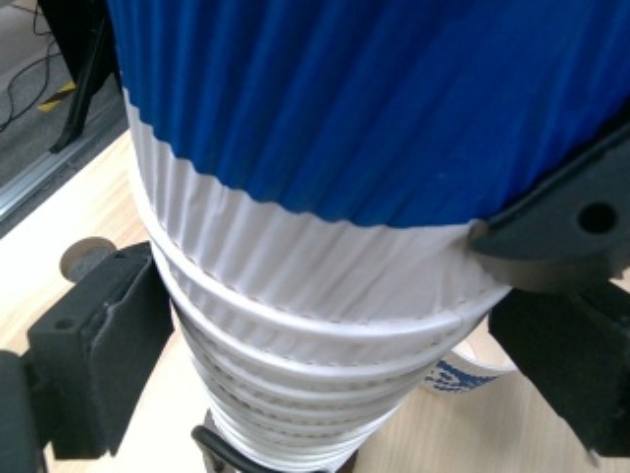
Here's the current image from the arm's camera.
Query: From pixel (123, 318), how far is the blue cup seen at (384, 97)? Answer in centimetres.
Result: 5.9 centimetres
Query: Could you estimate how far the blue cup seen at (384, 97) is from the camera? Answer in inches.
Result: 1.5 inches
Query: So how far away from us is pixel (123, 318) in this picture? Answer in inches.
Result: 2.8 inches
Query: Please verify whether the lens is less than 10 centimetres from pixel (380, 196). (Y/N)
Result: Y
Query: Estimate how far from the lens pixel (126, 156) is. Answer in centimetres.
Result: 44.6 centimetres
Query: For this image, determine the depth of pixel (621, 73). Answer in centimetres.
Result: 3.8 centimetres
